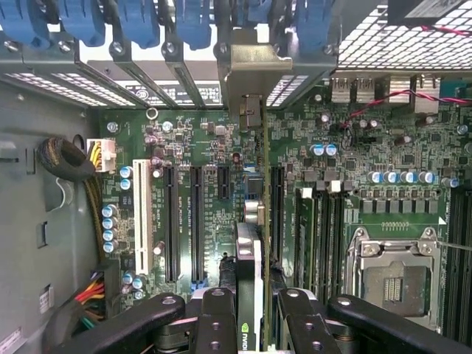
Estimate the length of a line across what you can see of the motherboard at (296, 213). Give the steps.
Actual size ≈ 26.7 cm
Edge pixels: (111, 207), (449, 218)
Size in the image = sqrt((449 - 111)^2 + (218 - 207)^2) = 338 px
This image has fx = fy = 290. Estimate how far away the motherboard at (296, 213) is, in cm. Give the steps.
Distance from the camera = focal length * actual size / size in the image = 290 * 26.7 / 338 = 22.9 cm
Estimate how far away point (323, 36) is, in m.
0.102
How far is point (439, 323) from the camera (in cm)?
23.4
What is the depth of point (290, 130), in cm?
22.3
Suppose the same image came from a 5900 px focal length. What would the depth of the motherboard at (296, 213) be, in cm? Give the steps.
Distance from the camera = focal length * actual size / size in the image = 5900 * 26.7 / 338 = 466.1 cm
